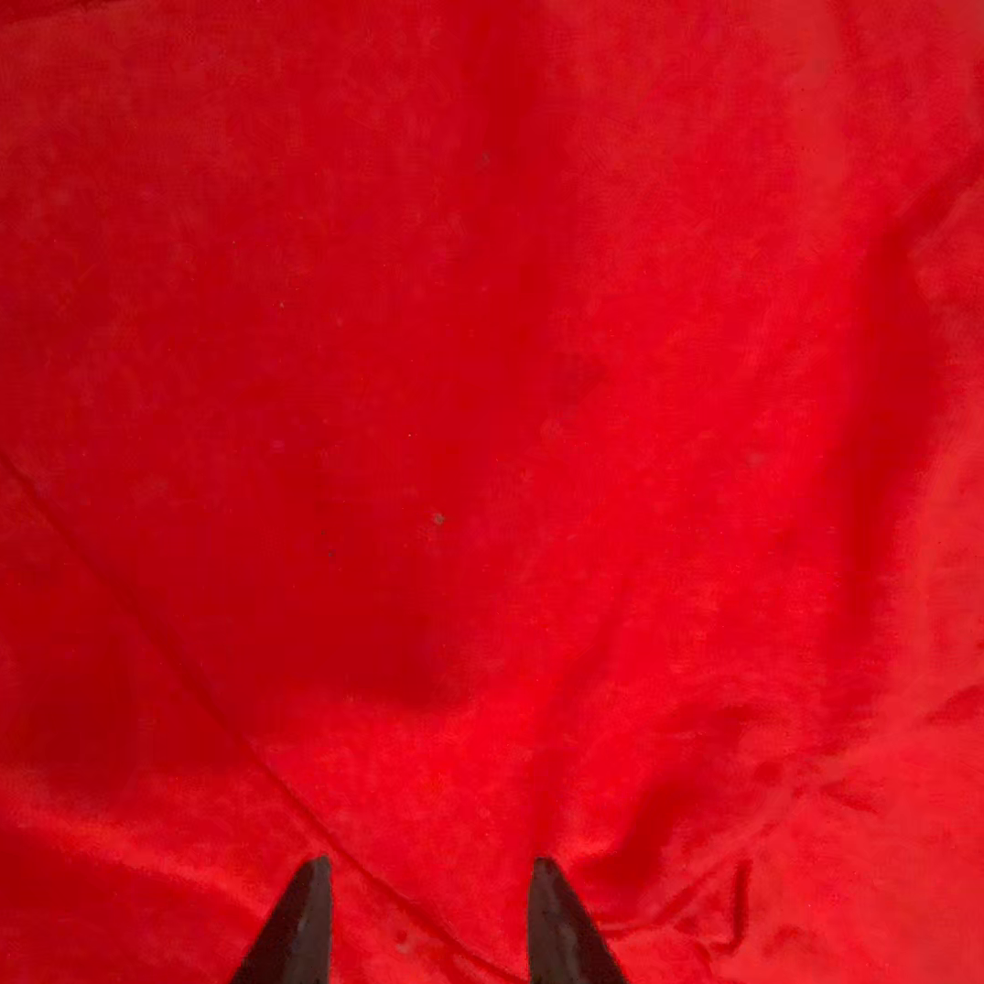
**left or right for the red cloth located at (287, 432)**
left

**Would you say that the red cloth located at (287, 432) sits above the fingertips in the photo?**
yes

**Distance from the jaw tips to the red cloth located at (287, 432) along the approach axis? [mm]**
53

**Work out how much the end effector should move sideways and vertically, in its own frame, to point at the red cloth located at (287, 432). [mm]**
left 25, then up 53

